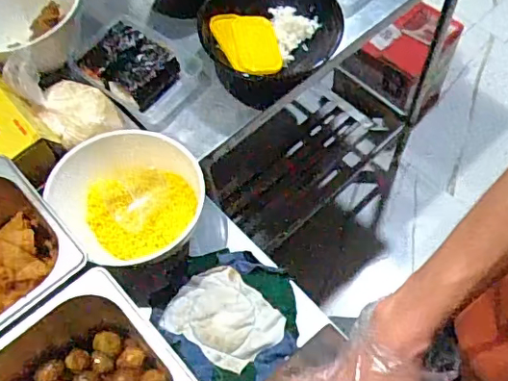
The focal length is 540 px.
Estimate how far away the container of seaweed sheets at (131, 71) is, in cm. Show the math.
Opposite edges: (92, 36), (175, 93)
Real size ~ 14.1 cm
Apparent size = sqrt((175 - 92)**2 + (93 - 36)**2) = 101 px
Distance from the camera = focal length * real size / apparent size = 540 * 14.1 / 101 = 75.4 cm
